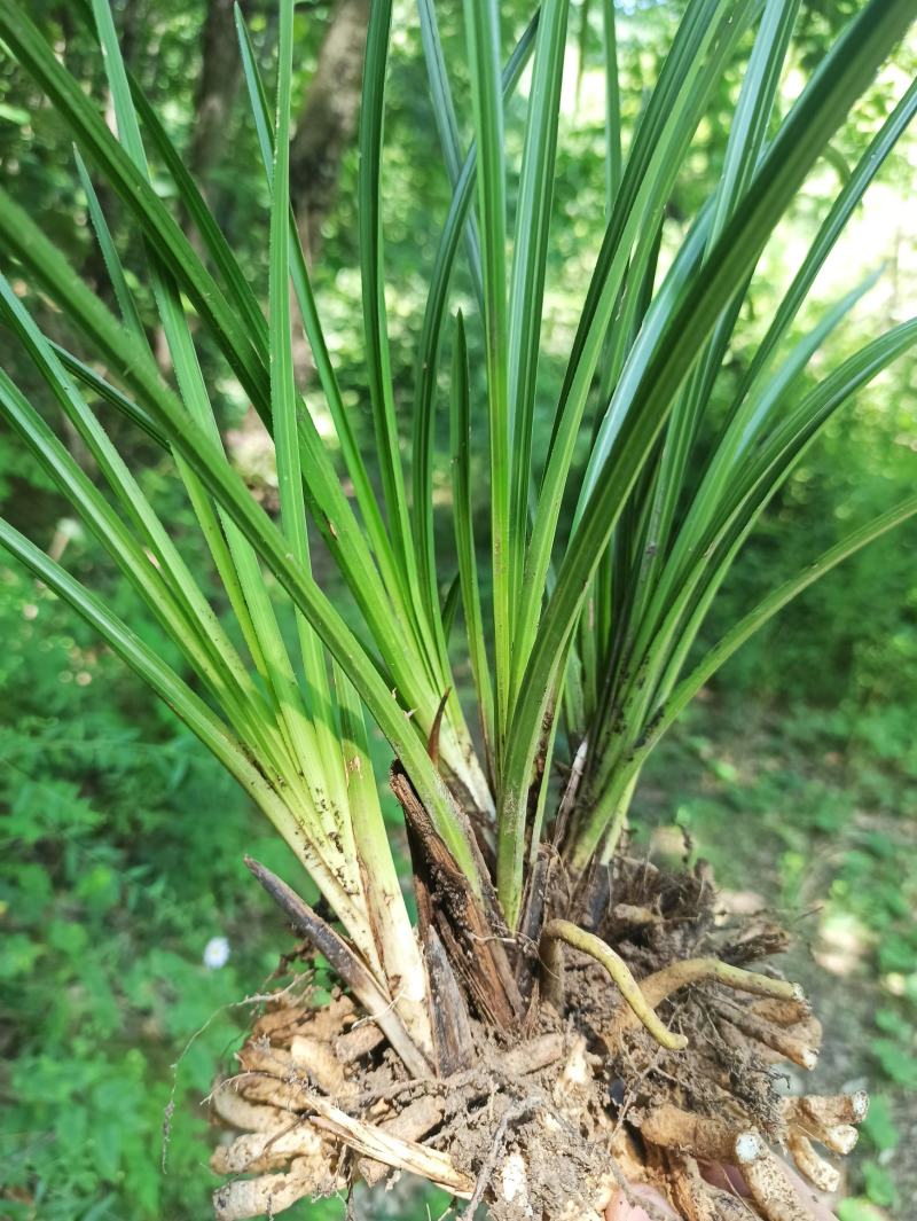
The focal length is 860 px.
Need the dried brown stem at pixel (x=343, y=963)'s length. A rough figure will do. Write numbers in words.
eight centimetres
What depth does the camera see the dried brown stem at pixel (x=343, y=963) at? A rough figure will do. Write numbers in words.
twenty-four centimetres
